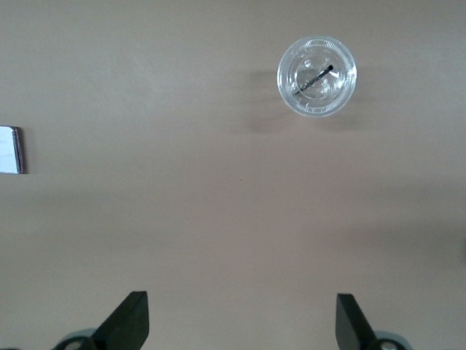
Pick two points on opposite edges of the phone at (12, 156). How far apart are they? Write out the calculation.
Actual size: about 8.5 cm
Edge pixels: (12, 127), (12, 173)
Apparent size = 173 - 127 = 46 px
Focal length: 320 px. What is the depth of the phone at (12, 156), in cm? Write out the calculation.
Depth = focal length * actual size / apparent size = 320 * 8.5 / 46 = 59.1 cm
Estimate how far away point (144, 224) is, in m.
0.608
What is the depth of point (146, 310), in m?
0.154
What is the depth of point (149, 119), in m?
0.565
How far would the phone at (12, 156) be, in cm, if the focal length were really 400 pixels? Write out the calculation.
Depth = focal length * actual size / apparent size = 400 * 8.5 / 46 = 73.9 cm
